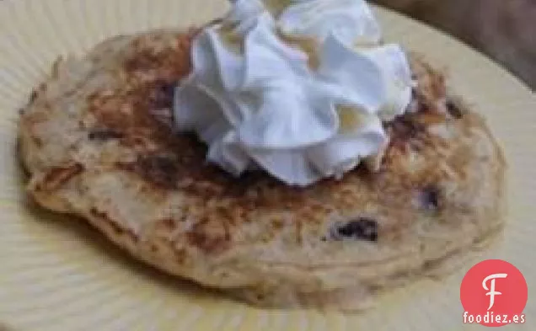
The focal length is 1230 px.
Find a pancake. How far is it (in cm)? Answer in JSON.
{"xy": [255, 211], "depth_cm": 30.9}
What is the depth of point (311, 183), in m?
0.32
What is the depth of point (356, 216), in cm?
31.4
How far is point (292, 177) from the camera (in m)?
0.31
